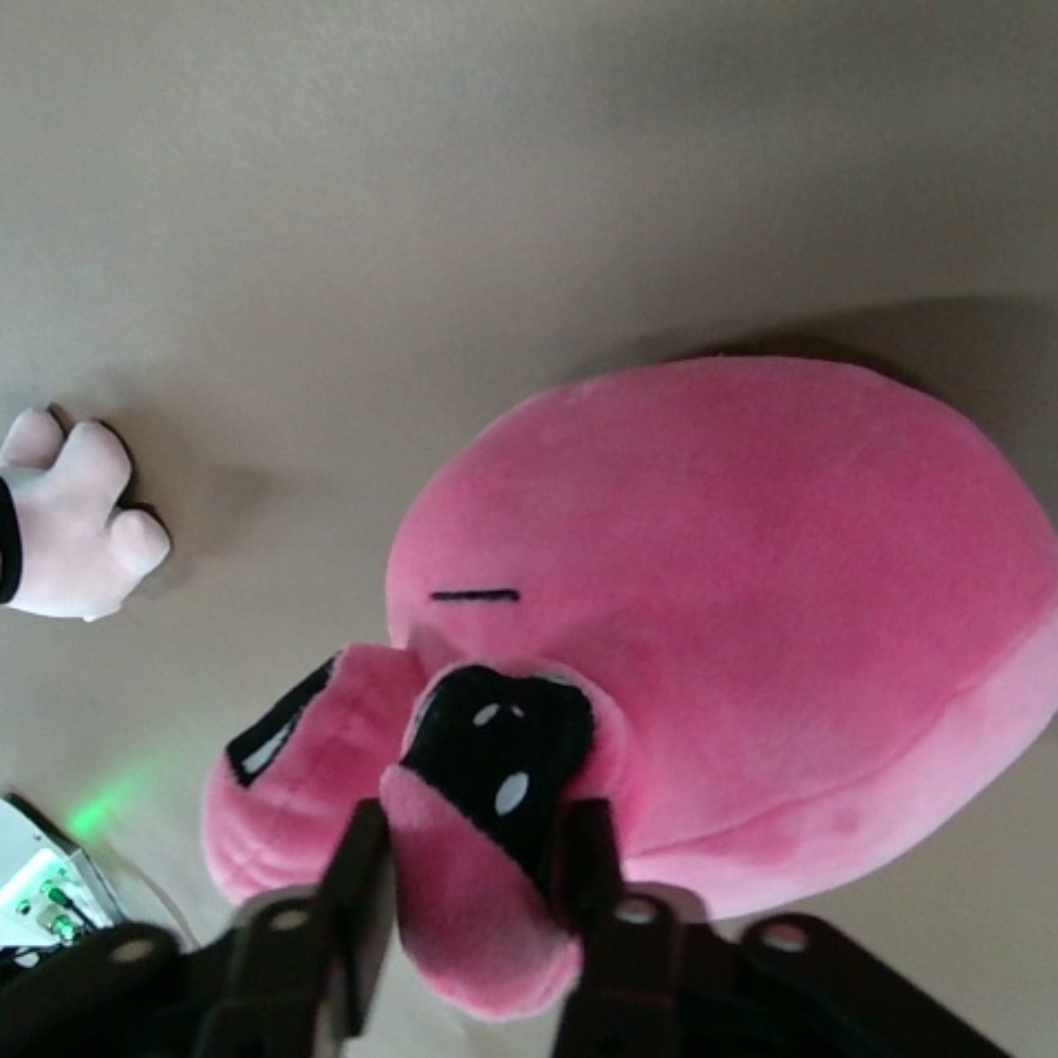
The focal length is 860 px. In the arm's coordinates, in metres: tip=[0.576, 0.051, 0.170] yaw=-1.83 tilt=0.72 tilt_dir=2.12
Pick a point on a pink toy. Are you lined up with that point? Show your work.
Pink toy: at (743, 600)
Going straight down, the gripper lands at: (766, 452)
Error right in the image ≈ 0.027 m (measured in the arm's xy plane; from this camera angle, the point appears left of the landing spot)
Error up in the image ≈ 0.027 m (measured in the arm's xy plane; from this camera angle, the point appears below the landing spot)
Image right, in the arm's axes = (cos(yaw), sin(yaw)) = (cos(-1.83), sin(-1.83)) = (-0.256, -0.967)
Image up, in the arm's axes = (-sin(yaw), cos(yaw)) = (0.967, -0.256)
Move = error right * image right + error up * image up = 0.027 * (-0.256, -0.967) + 0.027 * (0.967, -0.256) = (0.019, -0.033) m
New position = tip + move = (0.576, 0.051) + (0.019, -0.033) = (0.595, 0.018) m
Distance to move = sqrt(0.019^2 + (-0.033)^2) = 0.038 m
Lined up (within 0.02 m)? 0.038 >= 0.02, so no
